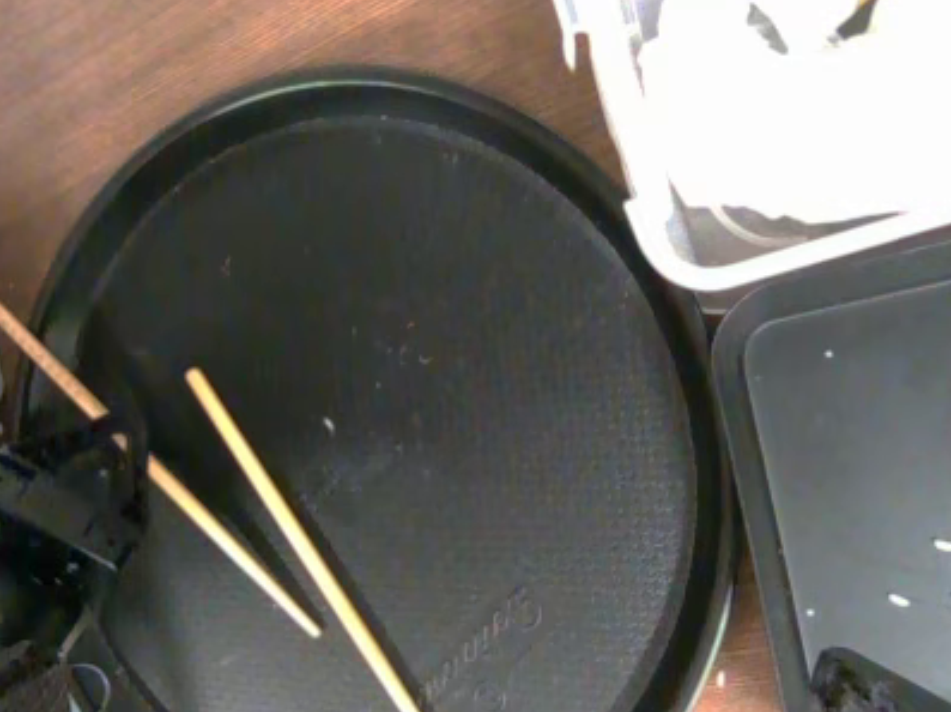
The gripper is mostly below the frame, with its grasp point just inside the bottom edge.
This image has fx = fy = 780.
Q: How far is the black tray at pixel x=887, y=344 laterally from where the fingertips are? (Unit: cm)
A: Measured left/right from the fingertips, the black tray at pixel x=887, y=344 sits 15.8 centimetres right.
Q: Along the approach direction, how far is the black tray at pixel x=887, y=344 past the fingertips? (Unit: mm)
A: For the fingertips to be even with the black tray at pixel x=887, y=344, the arm must advance 183 millimetres.
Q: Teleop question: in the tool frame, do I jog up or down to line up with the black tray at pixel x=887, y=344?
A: In the gripper frame, pointing straight at the black tray at pixel x=887, y=344 requires the gripper to move down.
